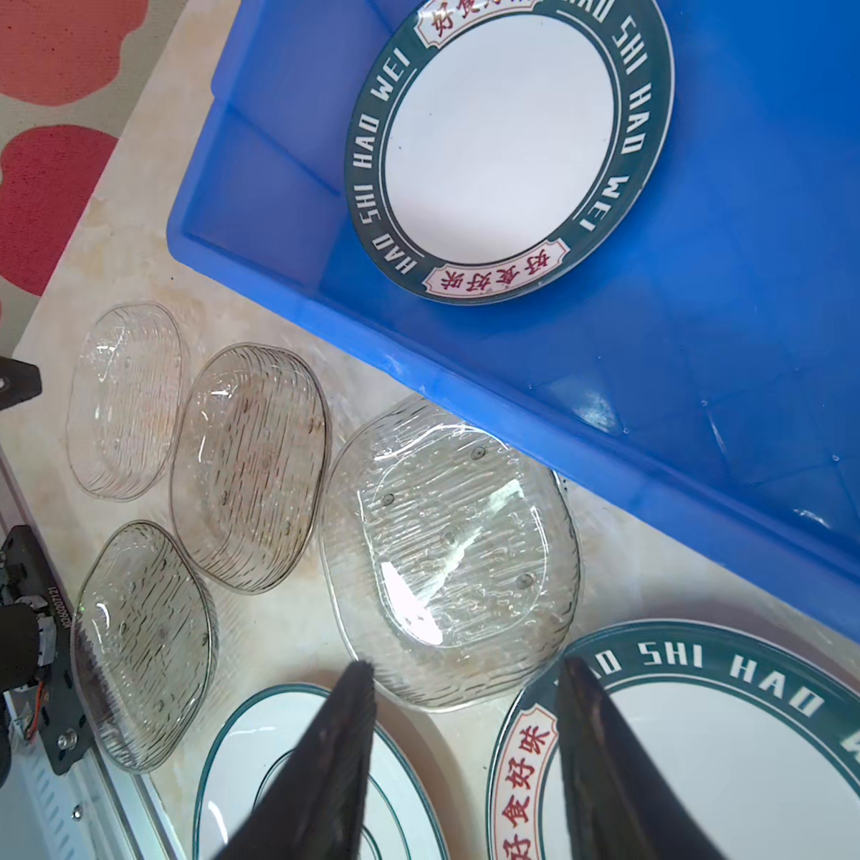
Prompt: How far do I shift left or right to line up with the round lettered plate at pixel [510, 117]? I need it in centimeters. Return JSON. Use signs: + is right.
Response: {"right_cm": 2.9}

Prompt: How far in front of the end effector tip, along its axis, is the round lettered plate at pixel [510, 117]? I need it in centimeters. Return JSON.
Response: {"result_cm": 23.7}

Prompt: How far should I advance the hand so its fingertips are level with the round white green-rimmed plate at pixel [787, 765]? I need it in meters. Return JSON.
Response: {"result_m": 0.046}

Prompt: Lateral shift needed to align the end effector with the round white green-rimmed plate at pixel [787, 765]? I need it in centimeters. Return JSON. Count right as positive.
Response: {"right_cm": 12.8}

